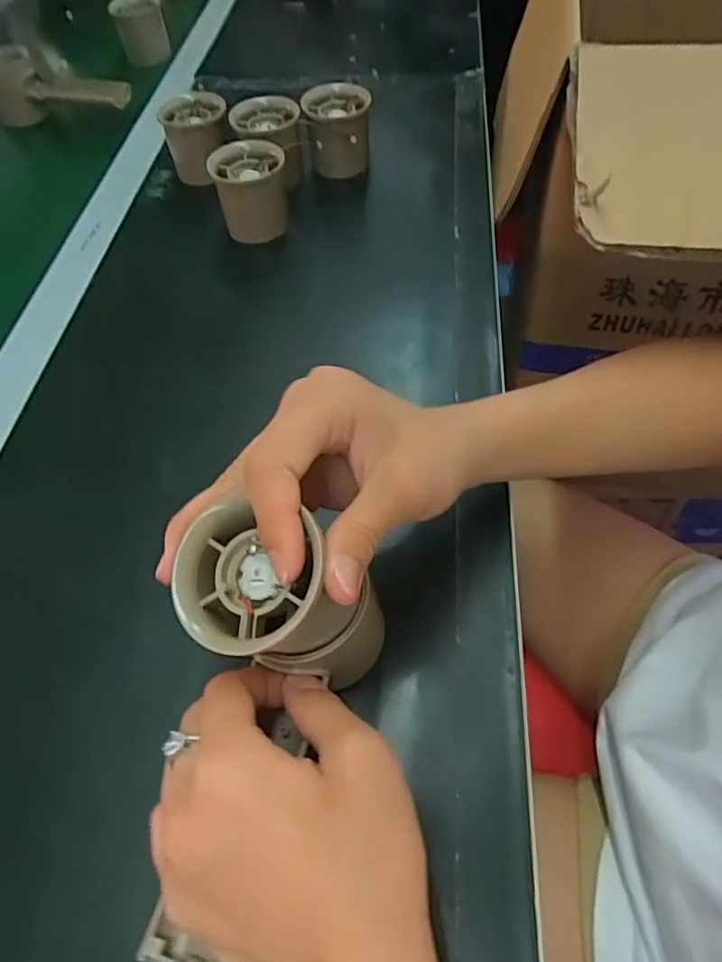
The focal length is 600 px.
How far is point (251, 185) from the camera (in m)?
0.443
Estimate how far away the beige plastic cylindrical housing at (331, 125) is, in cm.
51.0
